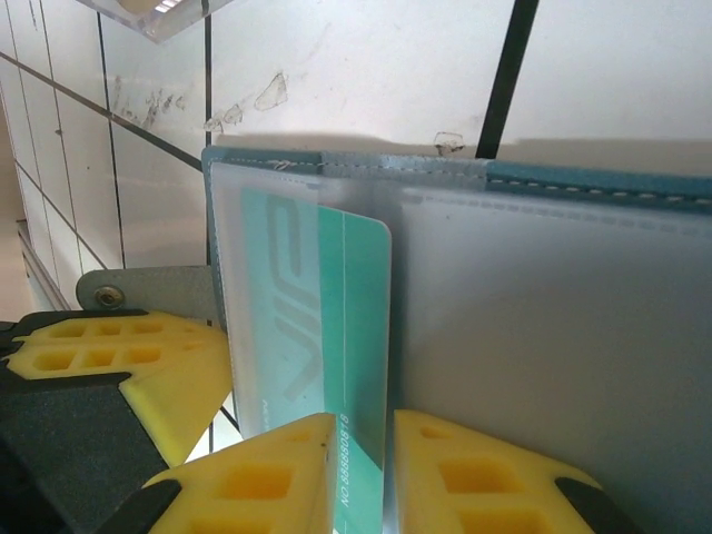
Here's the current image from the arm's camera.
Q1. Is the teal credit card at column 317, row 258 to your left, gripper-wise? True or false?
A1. True.

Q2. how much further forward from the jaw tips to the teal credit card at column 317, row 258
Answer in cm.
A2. Ignoring sideways offset, the teal credit card at column 317, row 258 is ahead of the fingertips along the gripper's pointing direction by 1.9cm.

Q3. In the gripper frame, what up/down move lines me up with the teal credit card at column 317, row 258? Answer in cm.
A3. For the arm to point straight at the teal credit card at column 317, row 258, its up/down shift in the gripper's frame is 3.2cm up.

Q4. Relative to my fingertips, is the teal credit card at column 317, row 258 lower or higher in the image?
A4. In the image, the teal credit card at column 317, row 258 appears higher than the fingertips.

